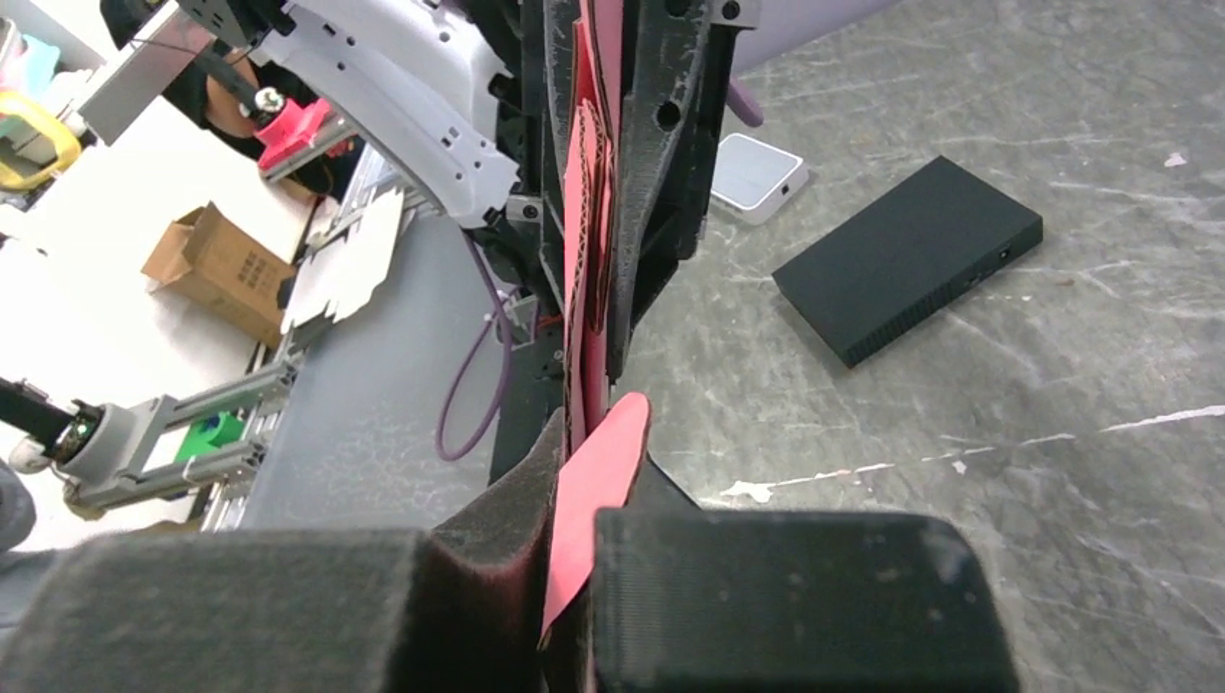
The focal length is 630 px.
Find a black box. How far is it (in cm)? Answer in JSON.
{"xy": [946, 230], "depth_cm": 44.4}
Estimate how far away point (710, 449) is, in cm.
47.3
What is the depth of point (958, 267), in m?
0.42
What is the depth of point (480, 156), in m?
0.50
